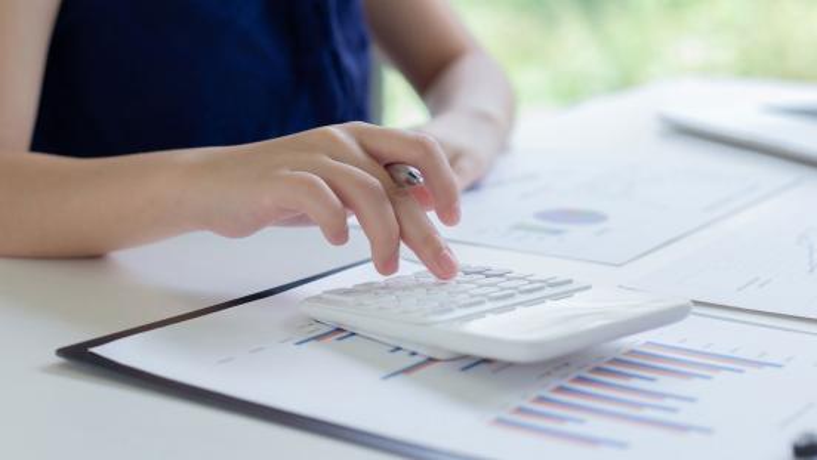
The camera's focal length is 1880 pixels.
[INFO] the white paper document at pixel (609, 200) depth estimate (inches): 46.9
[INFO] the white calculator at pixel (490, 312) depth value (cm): 87.8
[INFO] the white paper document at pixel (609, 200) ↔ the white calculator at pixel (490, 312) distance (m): 0.331
